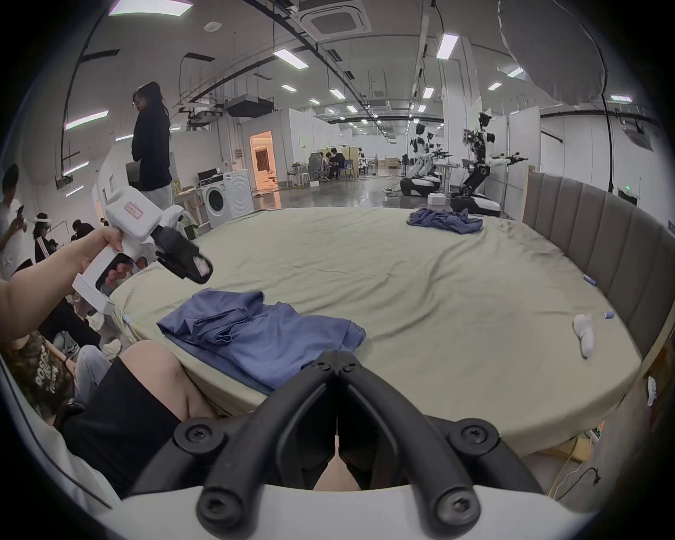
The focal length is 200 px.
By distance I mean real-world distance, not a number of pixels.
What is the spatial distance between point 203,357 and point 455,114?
699.0 cm

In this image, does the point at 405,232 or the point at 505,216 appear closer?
the point at 405,232

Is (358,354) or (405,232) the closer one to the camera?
(358,354)

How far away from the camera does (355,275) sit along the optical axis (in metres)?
0.514

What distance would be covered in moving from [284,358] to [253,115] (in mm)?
8719

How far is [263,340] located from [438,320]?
12.66 inches

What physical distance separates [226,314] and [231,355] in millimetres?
88

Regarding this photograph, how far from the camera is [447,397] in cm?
21.7

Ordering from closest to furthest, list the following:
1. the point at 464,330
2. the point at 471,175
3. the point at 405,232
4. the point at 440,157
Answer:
1. the point at 464,330
2. the point at 405,232
3. the point at 471,175
4. the point at 440,157

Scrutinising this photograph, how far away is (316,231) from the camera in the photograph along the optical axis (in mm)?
841

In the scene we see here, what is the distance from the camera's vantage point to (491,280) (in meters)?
0.440

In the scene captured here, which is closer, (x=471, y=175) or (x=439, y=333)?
(x=439, y=333)

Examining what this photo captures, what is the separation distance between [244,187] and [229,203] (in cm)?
44.3

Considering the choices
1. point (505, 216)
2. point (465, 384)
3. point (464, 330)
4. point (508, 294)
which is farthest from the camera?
point (505, 216)

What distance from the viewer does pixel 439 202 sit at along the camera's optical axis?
3126 mm

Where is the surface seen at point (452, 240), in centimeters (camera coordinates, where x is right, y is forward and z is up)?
(43.4, 67.0, 11.1)

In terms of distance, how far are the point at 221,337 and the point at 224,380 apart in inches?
2.93

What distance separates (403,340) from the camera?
32.0cm

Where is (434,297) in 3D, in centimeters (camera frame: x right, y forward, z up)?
(21.5, 40.9, -6.0)

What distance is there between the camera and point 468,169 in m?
2.103

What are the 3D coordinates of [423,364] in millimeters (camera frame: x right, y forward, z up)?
(134, 273, -147)

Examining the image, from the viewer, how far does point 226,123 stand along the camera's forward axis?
5.654 metres

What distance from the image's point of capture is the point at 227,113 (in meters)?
5.371
